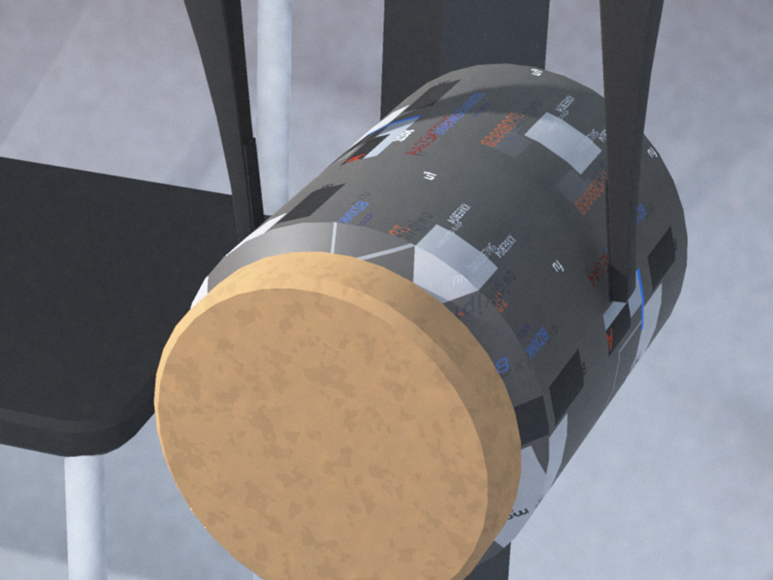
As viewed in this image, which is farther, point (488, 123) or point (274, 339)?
point (488, 123)

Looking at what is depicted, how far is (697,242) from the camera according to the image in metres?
2.90

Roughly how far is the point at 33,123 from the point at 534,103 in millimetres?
2781

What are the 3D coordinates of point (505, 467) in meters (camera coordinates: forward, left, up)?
(0.415, -0.023, -0.034)

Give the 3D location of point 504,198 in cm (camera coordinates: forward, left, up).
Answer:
(44.6, -2.5, 1.9)

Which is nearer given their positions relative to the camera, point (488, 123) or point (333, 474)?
point (333, 474)

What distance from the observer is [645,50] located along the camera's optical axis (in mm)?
423

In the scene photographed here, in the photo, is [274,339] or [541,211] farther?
[541,211]

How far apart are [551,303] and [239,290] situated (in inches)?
2.54

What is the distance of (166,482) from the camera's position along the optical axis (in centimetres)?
229.8

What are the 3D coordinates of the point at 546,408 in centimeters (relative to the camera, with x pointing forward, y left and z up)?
(42.5, -3.2, -2.4)

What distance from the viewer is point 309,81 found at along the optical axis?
133.64 inches

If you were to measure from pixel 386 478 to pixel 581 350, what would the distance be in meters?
0.05

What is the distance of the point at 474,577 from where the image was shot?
1.43m

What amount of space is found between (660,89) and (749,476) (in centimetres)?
119.0

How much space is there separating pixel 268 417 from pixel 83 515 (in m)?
1.12

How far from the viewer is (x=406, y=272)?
16.51 inches

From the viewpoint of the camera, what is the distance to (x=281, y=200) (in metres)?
1.82

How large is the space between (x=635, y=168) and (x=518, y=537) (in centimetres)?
181.2

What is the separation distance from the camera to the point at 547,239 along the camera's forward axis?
44.5 centimetres

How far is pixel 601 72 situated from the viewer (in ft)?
11.42
